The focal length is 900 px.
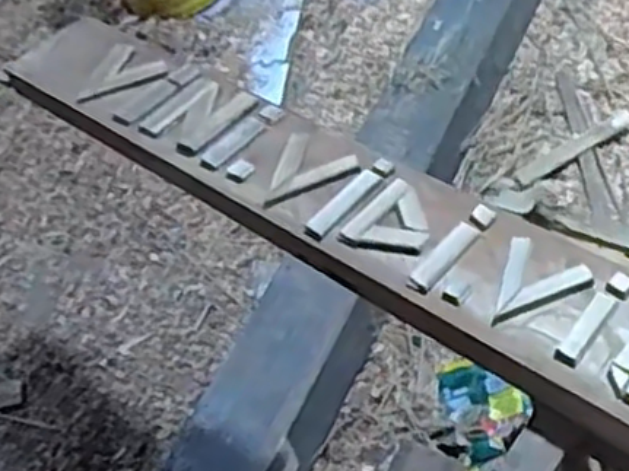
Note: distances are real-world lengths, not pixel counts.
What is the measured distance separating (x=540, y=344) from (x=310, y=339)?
465mm

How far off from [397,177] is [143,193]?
2.280ft

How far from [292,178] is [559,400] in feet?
0.763

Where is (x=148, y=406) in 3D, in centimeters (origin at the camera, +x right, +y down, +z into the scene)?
(-17.4, 18.5, 102.7)

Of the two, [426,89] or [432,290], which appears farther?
[426,89]

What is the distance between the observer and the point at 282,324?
3.156 ft

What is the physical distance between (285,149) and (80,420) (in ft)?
1.773

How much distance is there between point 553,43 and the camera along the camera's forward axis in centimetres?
116.3

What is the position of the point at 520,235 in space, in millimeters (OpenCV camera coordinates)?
(120, 0, 513)

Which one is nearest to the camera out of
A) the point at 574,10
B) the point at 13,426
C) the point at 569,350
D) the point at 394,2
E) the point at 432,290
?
the point at 569,350

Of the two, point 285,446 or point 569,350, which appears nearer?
point 569,350

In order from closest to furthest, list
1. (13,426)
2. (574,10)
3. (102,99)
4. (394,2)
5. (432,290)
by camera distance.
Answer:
1. (432,290)
2. (102,99)
3. (13,426)
4. (574,10)
5. (394,2)

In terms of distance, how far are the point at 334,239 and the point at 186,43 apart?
84.8 cm

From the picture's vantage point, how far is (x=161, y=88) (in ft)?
2.286

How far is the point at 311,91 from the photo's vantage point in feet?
4.115

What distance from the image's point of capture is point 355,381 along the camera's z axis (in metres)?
0.947

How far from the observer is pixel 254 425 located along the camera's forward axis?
0.884 m

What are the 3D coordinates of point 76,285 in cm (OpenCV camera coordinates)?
(-27.8, 5.9, 115.2)

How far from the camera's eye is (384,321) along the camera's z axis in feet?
3.218

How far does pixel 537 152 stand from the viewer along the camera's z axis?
107.1 cm

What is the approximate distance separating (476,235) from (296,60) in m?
0.814

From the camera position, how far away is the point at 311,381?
2.896 ft

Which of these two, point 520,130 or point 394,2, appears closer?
point 520,130
